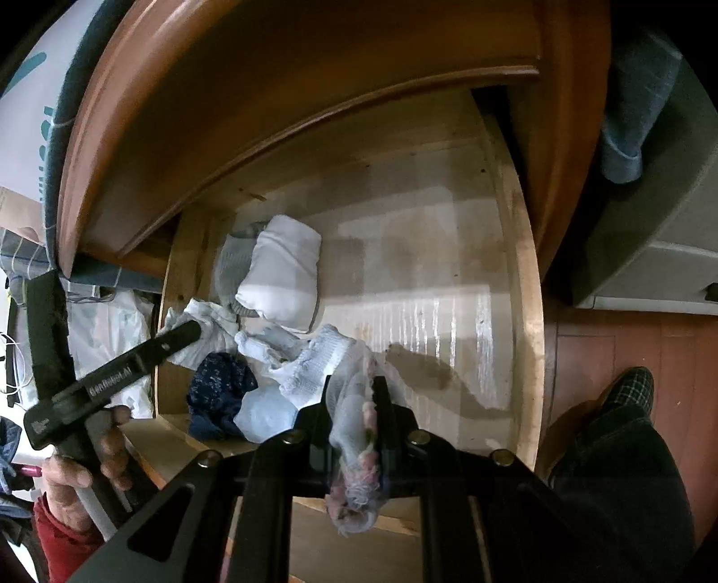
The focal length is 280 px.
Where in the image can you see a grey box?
(650, 251)

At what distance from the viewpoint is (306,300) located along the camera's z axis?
9.27 inches

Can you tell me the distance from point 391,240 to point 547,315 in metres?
0.33

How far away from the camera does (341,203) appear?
26.0cm

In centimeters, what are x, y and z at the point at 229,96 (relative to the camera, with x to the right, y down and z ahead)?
(-4.8, -8.1, 7.3)

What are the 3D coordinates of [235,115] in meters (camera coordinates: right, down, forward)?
(-0.049, -0.080, 0.085)

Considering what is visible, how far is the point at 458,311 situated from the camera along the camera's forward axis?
191mm

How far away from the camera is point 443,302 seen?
0.20m

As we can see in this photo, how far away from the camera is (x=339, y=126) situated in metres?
0.20

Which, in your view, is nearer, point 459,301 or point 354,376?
point 354,376

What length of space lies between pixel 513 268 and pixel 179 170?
19.9 centimetres

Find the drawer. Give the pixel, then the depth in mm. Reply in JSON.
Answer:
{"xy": [525, 314], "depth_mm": 109}

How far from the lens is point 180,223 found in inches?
11.67

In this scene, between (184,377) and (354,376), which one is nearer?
(354,376)

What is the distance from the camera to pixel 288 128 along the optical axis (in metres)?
0.10

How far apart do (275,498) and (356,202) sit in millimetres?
249

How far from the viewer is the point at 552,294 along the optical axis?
36.9cm

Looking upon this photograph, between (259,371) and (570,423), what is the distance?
18.74 inches

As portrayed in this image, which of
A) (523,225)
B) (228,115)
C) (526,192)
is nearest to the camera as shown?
(228,115)
